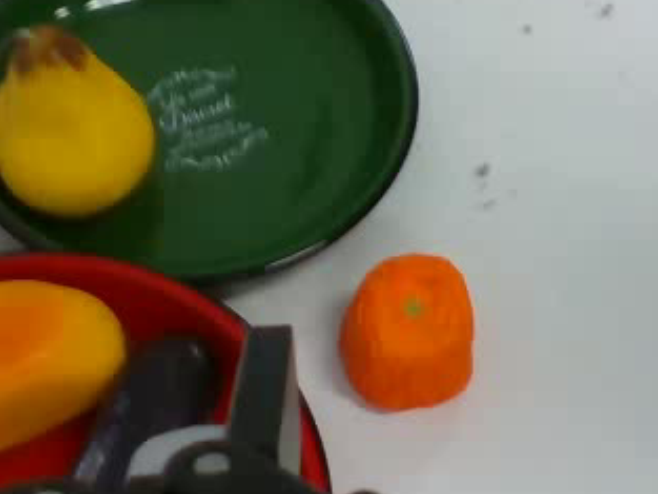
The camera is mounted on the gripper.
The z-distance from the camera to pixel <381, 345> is 51.9cm.
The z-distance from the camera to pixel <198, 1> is 66.3cm.
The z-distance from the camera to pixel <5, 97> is 55.1cm.
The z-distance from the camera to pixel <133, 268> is 54.0cm.
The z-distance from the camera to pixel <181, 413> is 49.9cm.
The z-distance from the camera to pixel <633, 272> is 59.1cm.
